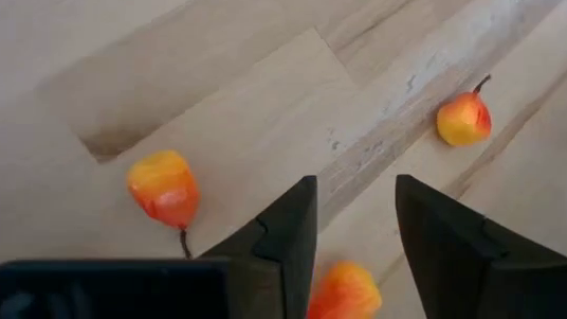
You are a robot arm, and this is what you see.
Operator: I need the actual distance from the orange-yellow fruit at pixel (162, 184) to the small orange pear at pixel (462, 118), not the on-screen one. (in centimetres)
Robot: Looks like 16.0 cm.
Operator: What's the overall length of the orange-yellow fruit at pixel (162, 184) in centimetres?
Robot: My estimate is 3.5 cm.
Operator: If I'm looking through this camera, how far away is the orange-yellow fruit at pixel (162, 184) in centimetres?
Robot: Approximately 13.9 cm.
